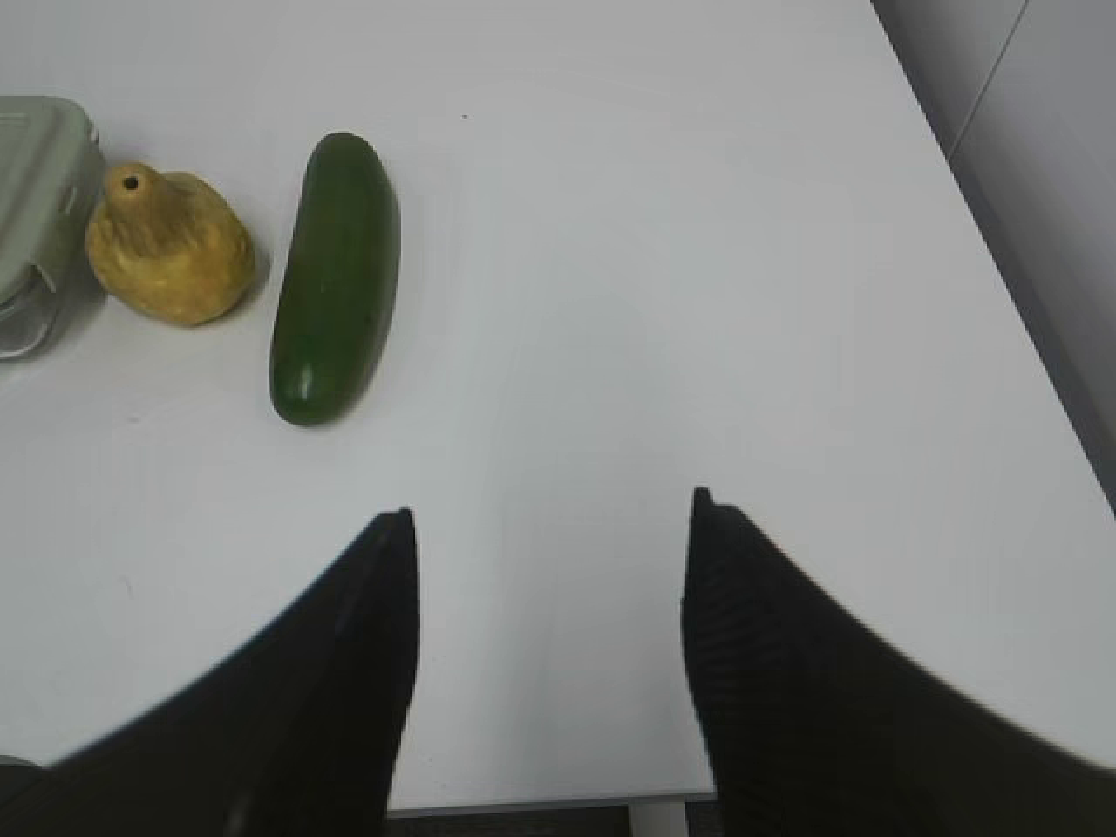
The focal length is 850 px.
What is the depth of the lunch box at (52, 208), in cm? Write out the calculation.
Actual size ≈ 11.8 cm
Opposite edges: (52, 98), (52, 333)
Apparent size = 333 - 98 = 235 px
Distance = focal length · actual size / apparent size = 850 · 11.8 / 235 = 42.7 cm
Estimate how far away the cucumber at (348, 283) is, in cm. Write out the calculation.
Actual size ≈ 5.3 cm
Opposite edges: (284, 271), (395, 293)
Apparent size = √((395 - 284)² + (293 - 271)²) = 113 px
Distance = focal length · actual size / apparent size = 850 · 5.3 / 113 = 39.9 cm
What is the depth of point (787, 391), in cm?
41.3
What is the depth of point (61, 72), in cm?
53.5
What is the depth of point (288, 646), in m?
0.08
